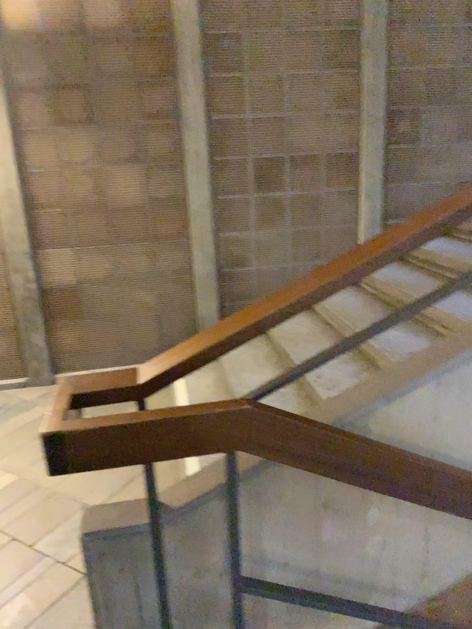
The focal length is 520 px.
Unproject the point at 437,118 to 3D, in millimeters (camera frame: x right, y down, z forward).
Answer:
(1391, -1303, 3588)

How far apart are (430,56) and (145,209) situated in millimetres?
2155

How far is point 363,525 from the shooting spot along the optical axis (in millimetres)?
1582

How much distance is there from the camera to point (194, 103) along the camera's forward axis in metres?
3.34

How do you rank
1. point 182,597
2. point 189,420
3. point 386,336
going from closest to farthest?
point 189,420
point 182,597
point 386,336

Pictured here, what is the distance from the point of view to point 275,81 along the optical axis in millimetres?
3408

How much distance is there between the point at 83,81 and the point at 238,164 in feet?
3.58

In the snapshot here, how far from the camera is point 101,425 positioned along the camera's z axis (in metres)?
1.19

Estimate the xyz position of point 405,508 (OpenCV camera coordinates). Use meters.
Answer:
(0.50, 0.59, 1.53)

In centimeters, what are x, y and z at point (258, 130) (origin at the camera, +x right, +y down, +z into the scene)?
(15, -118, 348)

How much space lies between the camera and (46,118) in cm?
325

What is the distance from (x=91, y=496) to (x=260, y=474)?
1217mm

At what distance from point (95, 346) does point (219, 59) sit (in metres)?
2.08

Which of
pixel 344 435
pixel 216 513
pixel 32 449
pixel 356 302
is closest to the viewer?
pixel 344 435

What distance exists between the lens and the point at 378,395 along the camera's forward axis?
1.50m

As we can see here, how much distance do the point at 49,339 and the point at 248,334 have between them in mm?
2582

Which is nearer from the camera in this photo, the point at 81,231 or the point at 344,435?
the point at 344,435

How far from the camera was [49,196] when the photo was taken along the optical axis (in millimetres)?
3377

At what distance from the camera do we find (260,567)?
5.10 feet

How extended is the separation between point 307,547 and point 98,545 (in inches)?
24.6

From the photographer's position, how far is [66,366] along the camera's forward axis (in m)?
3.67

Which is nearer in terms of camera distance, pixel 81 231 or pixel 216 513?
pixel 216 513

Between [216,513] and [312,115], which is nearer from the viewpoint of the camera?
[216,513]
